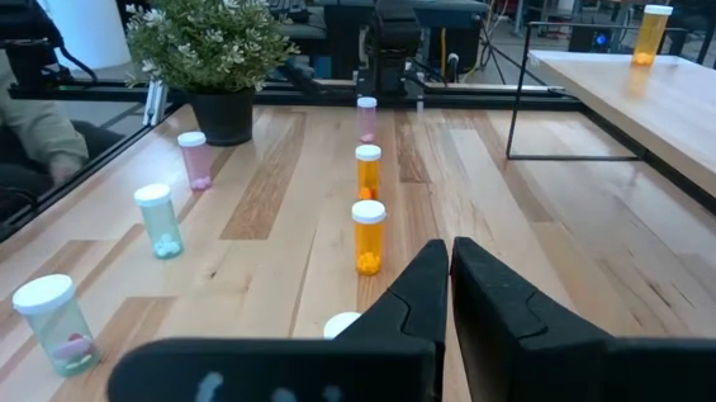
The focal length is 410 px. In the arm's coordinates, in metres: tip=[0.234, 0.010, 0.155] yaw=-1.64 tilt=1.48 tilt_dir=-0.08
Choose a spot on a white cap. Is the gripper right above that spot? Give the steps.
White cap: pixel (48, 291)
Where the gripper would land: below the picture
Gap right in the picture ≈ -0.217 m
Gap up in the picture ≈ 0.094 m
Picture right, in the arm's axes = (cos(yaw), sin(yaw)) = (cos(-1.64), sin(-1.64)) = (-0.069, -0.998)
Picture up, in the arm's axes = (-sin(yaw), cos(yaw)) = (0.998, -0.069)
Move = gap right × picture right + gap up × picture up = -0.217 × (-0.069, -0.998) + 0.094 × (0.998, -0.069) = (0.109, 0.210) m
Target = tip + move = (0.234, 0.010) + (0.109, 0.210) = (0.343, 0.220) m
Length of the move = √(0.109² + 0.210²) = 0.237 m
Lined up (within 0.02 m)? 0.237 ≥ 0.02, so no
